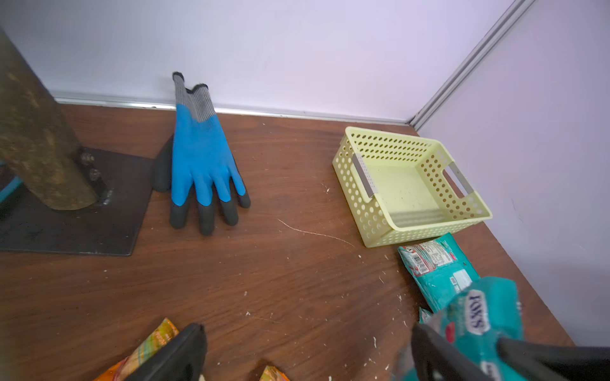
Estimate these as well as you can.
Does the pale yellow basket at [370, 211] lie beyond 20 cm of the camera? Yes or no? Yes.
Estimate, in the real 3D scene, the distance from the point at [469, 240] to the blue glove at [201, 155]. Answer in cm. 61.0
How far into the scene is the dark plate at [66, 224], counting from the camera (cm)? 24.3
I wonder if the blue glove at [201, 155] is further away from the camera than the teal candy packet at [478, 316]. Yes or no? Yes.
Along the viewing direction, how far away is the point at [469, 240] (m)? 0.522
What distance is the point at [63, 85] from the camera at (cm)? 33.2
